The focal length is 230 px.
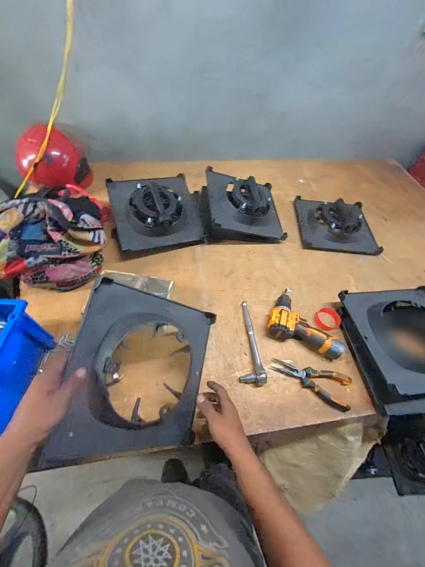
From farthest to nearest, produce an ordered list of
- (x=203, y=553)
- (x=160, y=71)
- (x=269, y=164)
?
(x=269, y=164) → (x=160, y=71) → (x=203, y=553)

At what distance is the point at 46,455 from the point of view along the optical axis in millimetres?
355

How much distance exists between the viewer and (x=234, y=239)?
2.891 ft

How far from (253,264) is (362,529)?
1.478 m

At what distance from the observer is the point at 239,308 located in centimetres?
73.2

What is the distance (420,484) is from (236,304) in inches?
53.63

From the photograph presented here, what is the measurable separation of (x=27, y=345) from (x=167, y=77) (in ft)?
3.621

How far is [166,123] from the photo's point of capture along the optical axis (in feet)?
3.542

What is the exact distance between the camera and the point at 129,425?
1.452 ft

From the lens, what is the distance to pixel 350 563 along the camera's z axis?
113.5 cm

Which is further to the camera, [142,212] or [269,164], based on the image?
[269,164]

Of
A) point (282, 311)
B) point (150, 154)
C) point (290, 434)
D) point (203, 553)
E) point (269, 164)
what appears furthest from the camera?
point (269, 164)

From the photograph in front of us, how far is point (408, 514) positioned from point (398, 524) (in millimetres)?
65

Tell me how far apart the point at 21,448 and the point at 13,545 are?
110.2cm

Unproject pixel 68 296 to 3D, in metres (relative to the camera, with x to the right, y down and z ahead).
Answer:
(-0.455, 0.040, 0.733)

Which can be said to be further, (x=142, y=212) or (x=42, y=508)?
(x=42, y=508)

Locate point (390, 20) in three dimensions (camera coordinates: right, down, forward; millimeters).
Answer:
(698, -1034, 914)

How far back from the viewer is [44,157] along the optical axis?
2.803 ft

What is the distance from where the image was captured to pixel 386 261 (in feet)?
2.829

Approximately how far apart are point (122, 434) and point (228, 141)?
131.2 centimetres

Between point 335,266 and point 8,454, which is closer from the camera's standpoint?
point 8,454

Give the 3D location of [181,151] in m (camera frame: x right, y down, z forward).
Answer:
(-0.158, -0.672, 1.183)

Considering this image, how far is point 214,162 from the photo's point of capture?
49.15 inches
